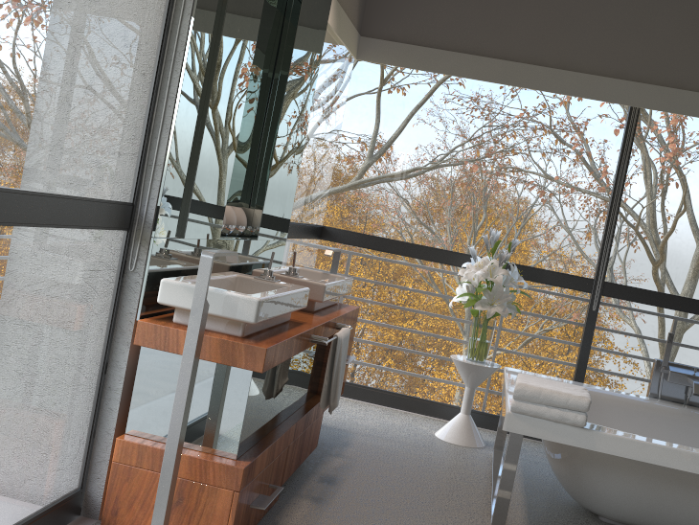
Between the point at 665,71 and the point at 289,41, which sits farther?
the point at 665,71

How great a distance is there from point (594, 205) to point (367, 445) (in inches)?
761

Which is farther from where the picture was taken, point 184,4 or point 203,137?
point 203,137

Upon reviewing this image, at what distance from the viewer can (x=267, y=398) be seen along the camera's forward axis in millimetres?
3117

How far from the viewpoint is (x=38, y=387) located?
4.91m

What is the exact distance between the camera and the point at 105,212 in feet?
8.78

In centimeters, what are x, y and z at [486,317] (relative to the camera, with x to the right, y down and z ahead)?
(78, 31, 478)

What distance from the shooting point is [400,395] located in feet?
18.2

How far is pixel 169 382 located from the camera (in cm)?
289

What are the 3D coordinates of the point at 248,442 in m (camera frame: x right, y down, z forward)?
(-0.35, 0.62, 2.97)

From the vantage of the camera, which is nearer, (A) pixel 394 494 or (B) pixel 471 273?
(A) pixel 394 494

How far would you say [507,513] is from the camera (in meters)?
3.80

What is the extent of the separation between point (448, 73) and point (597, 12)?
0.99 m

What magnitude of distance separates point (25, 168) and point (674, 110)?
4072mm

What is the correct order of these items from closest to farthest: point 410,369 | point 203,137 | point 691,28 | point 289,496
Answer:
1. point 203,137
2. point 289,496
3. point 691,28
4. point 410,369

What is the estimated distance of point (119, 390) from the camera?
290 centimetres

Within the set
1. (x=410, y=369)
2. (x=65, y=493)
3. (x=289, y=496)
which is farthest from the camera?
(x=410, y=369)

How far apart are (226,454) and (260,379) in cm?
28

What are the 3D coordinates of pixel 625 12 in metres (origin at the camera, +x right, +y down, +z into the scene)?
(1.72, -1.55, 5.21)

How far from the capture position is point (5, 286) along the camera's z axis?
5.16 meters

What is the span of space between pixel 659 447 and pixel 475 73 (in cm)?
280

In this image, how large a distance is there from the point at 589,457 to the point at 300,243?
4.80 m

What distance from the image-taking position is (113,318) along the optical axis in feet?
9.45
